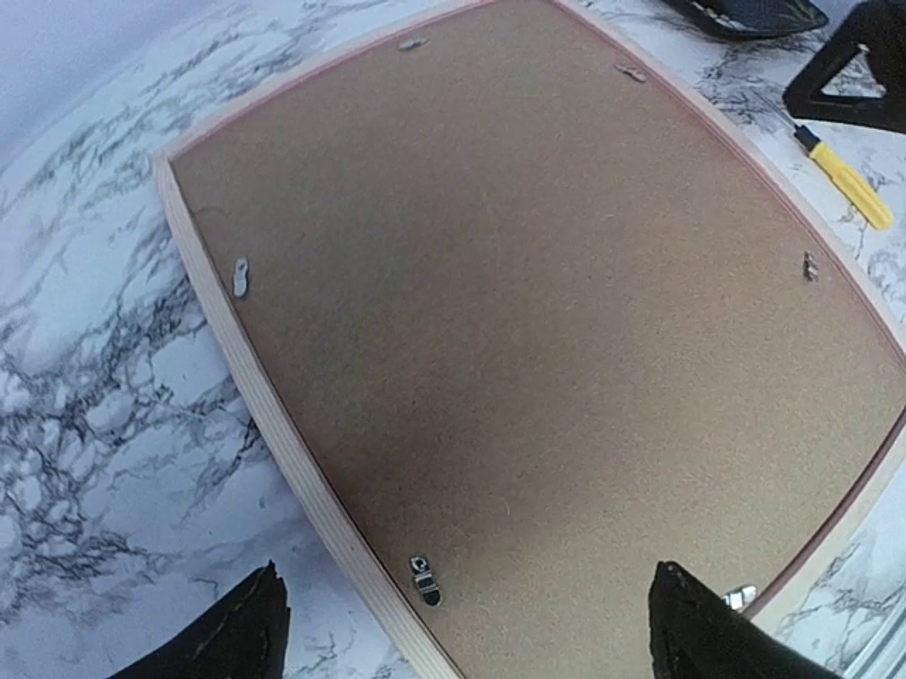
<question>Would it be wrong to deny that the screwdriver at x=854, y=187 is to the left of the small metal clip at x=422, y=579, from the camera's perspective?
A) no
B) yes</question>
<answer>A</answer>
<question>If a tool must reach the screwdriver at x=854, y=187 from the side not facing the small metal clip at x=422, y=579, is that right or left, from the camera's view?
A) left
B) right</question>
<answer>B</answer>
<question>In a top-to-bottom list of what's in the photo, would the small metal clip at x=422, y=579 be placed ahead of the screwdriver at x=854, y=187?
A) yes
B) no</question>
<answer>B</answer>
